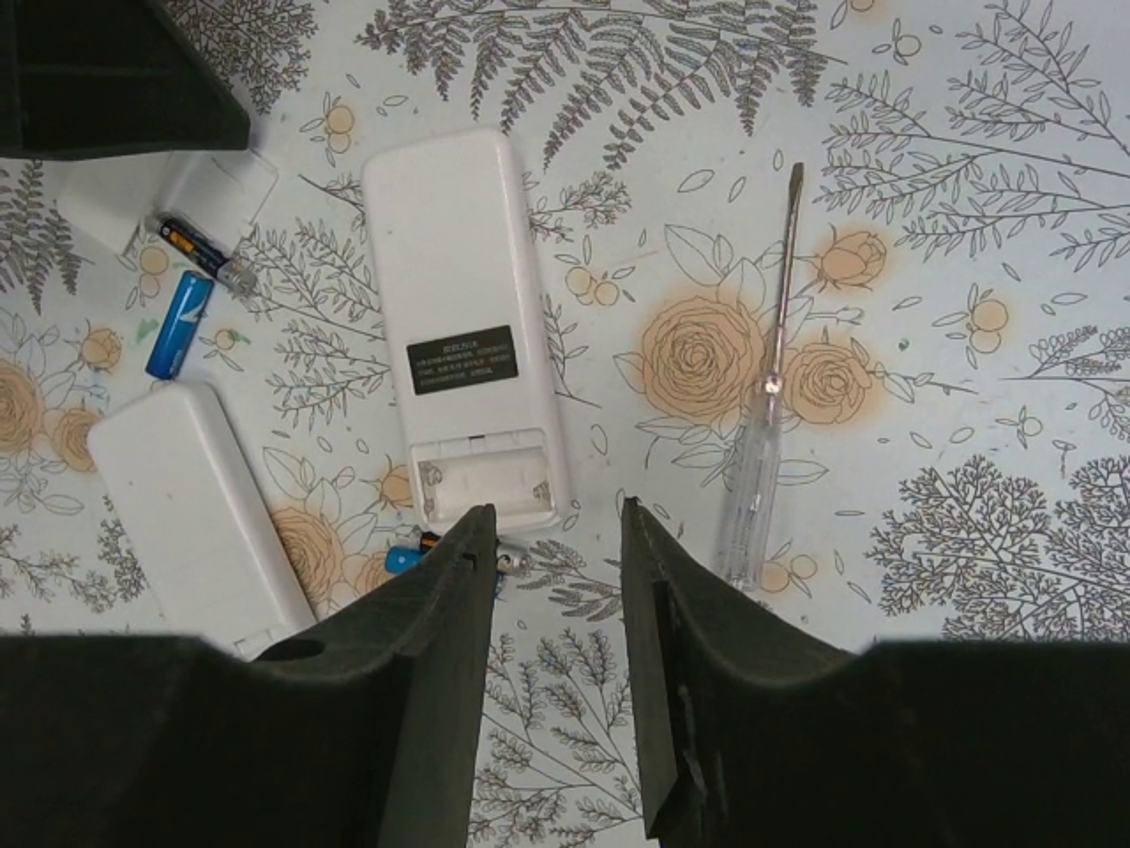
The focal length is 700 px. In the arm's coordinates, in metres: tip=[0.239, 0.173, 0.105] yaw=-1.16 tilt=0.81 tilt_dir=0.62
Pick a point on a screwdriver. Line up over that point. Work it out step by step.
Screwdriver: at (738, 557)
Spot straight below the gripper: (620, 464)
Offset right in the picture ≈ 0.041 m
Offset up in the picture ≈ -0.031 m
Picture right, in the arm's axes = (cos(yaw), sin(yaw)) = (cos(-1.16), sin(-1.16)) = (0.399, -0.917)
Picture up, in the arm's axes = (-sin(yaw), cos(yaw)) = (0.917, 0.399)
Move = offset right * picture right + offset up * picture up = 0.041 * (0.399, -0.917) + (-0.031) * (0.917, 0.399) = (-0.012, -0.050) m
New position = tip + move = (0.239, 0.173) + (-0.012, -0.050) = (0.227, 0.123) m
Distance to move = sqrt((-0.012)^2 + (-0.050)^2) = 0.051 m
Lined up already (within 0.02 m)? 0.051 >= 0.02, so no
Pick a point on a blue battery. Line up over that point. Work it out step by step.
Blue battery: at (195, 290)
Spot straight below the gripper: (620, 464)
Offset right in the picture ≈ -0.159 m
Offset up in the picture ≈ 0.063 m
Picture right, in the arm's axes = (cos(yaw), sin(yaw)) = (cos(-1.16), sin(-1.16)) = (0.399, -0.917)
Picture up, in the arm's axes = (-sin(yaw), cos(yaw)) = (0.917, 0.399)
Move = offset right * picture right + offset up * picture up = -0.159 * (0.399, -0.917) + 0.063 * (0.917, 0.399) = (-0.006, 0.171) m
New position = tip + move = (0.239, 0.173) + (-0.006, 0.171) = (0.233, 0.344) m
Distance to move = sqrt((-0.006)^2 + 0.171^2) = 0.171 m
Lined up already (within 0.02 m)? 0.171 >= 0.02, so no
